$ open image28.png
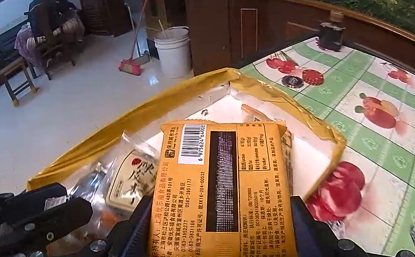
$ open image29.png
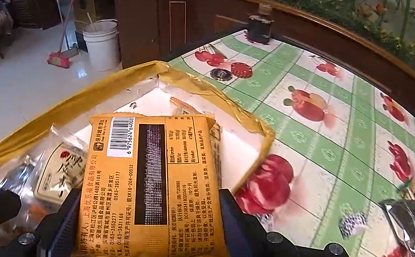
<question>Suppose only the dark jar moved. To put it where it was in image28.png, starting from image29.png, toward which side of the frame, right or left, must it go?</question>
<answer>right</answer>
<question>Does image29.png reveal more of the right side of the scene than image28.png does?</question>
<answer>yes</answer>
